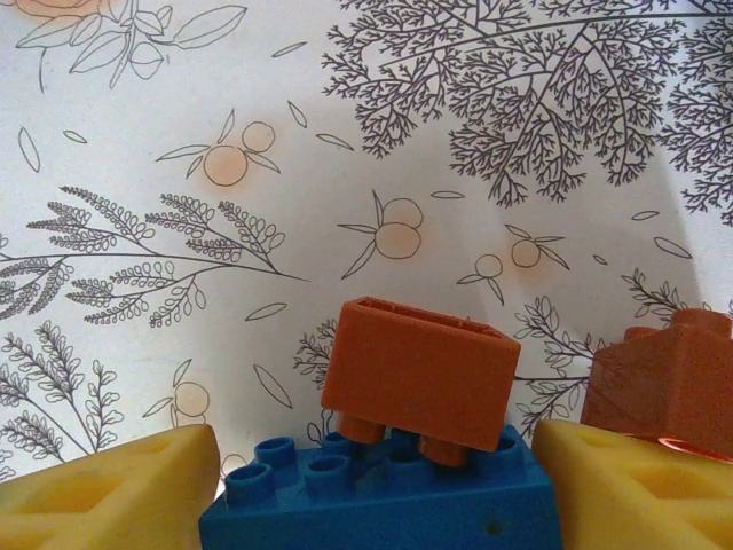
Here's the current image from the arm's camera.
[INFO] camera depth of the flowered table @ (344,172) (inches): 4.3
[INFO] the blue brick @ (378,504) depth (inches): 2.8
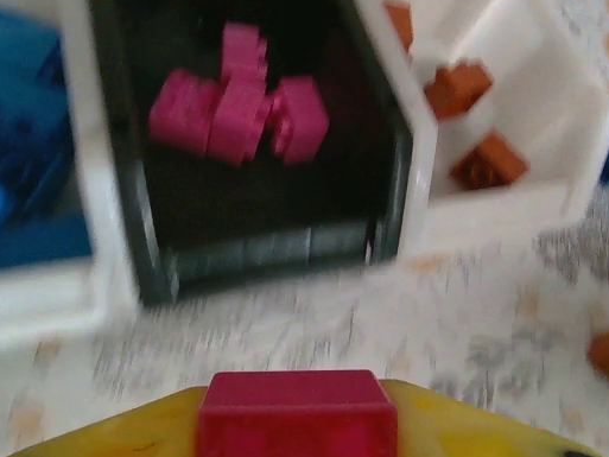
[INFO] camera depth of the magenta brick @ (297,433) (inches): 2.8
[INFO] the black bin @ (260,264) depth (inches): 7.9
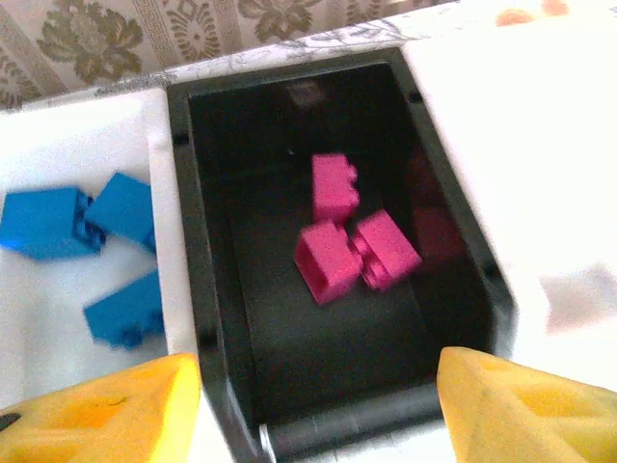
[INFO] camera depth of the black bin @ (203,269) (inches): 5.7
[INFO] the spot at (362,109) depth (inches): 8.4
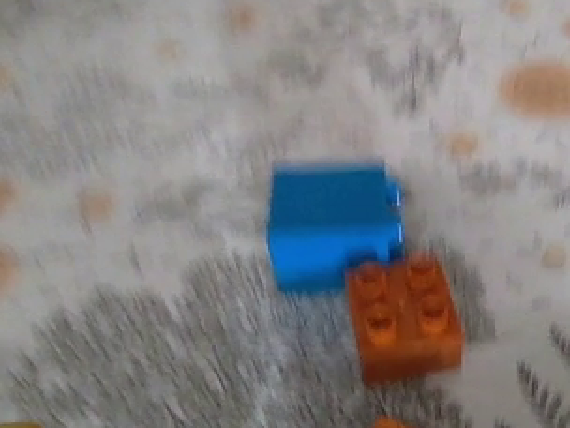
[INFO] camera depth of the blue brick @ (334,222) (inches): 9.2
[INFO] the spot at (559,267) depth (inches): 9.8
